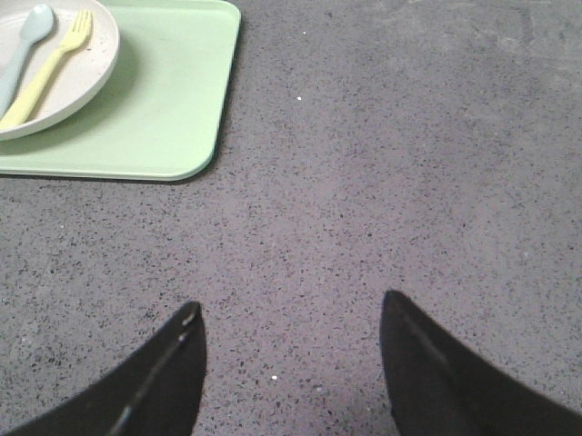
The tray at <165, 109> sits 42.0 centimeters from the camera.
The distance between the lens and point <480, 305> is 30.5 centimeters.
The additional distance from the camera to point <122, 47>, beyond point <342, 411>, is 21.2 centimeters.
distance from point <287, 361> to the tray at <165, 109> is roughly 26.0 centimeters
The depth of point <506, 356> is 28.5 centimeters.
